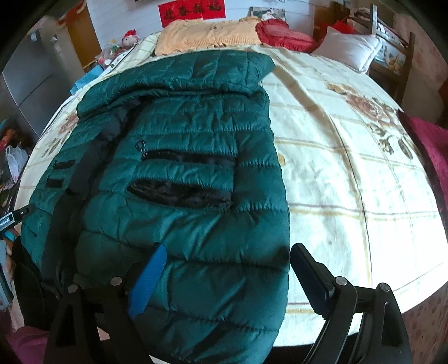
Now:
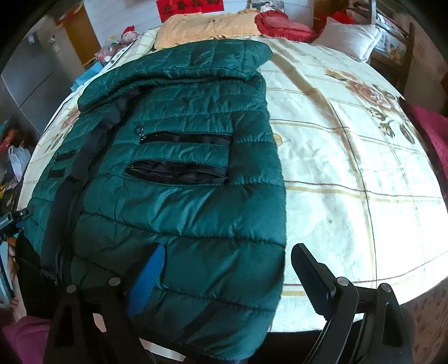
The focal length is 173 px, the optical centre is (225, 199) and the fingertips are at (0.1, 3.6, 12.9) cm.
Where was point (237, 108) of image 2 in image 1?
[241, 127]
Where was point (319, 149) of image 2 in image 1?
[320, 169]
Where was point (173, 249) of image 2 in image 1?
[181, 275]
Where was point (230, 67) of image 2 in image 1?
[234, 81]
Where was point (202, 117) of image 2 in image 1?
[206, 136]
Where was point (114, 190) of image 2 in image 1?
[116, 209]
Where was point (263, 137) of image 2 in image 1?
[268, 160]
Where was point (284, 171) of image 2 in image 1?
[287, 194]
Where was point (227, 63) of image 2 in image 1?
[231, 77]
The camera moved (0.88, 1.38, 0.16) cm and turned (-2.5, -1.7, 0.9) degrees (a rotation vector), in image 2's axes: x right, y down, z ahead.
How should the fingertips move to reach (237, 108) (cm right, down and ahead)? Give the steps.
In image 1: (241, 127)
Lens distortion: too large to triangulate
Estimated depth ~ 17.7 cm
Right of the camera ~ 1.3 cm
Down from the camera ~ -10.3 cm
From the fingertips = (right, down, depth) - fingertips = (1.3, -10.3, 17.7) - (0.1, 3.6, 12.9) = (1.2, -13.9, 4.8) cm
Would closing now pinch that exact spot? no
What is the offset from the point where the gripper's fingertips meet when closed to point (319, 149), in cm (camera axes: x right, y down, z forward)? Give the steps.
In image 1: (320, 169)
Lens distortion: too large to triangulate
Estimated depth ~ 17.3 cm
Right of the camera ~ 10.8 cm
Down from the camera ~ -5.8 cm
From the fingertips = (right, down, depth) - fingertips = (10.8, -5.8, 17.3) - (0.1, 3.6, 12.9) = (10.7, -9.4, 4.4) cm
Would closing now pinch that exact spot? no
